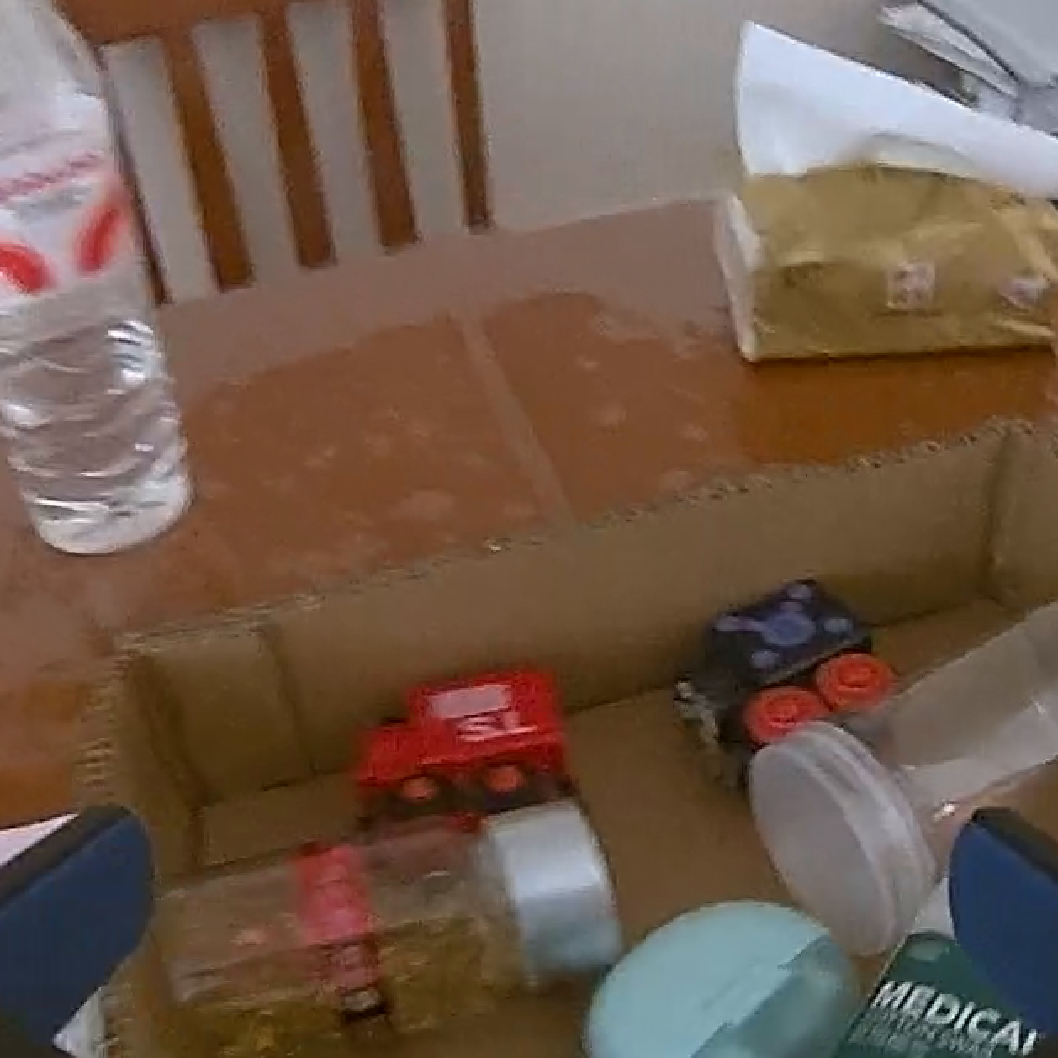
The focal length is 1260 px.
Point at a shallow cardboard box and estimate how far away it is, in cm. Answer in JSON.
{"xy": [224, 725], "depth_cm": 30.3}
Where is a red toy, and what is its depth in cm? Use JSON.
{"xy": [476, 740], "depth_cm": 29.3}
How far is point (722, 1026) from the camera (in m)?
0.229
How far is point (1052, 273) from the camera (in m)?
0.454
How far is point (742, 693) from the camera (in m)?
0.301
